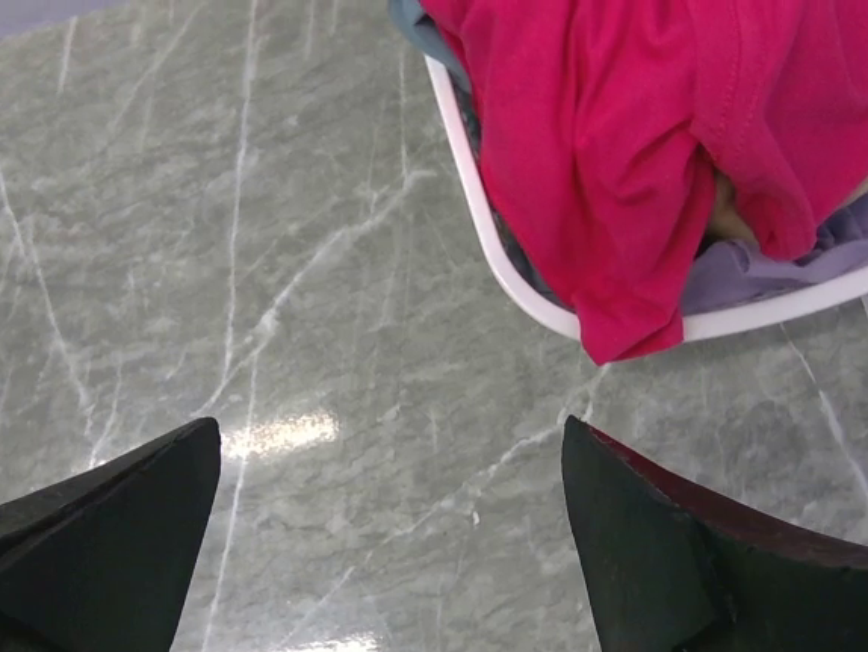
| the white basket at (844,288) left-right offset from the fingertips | right: 21.0 cm |
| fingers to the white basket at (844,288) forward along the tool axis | 12.3 cm |
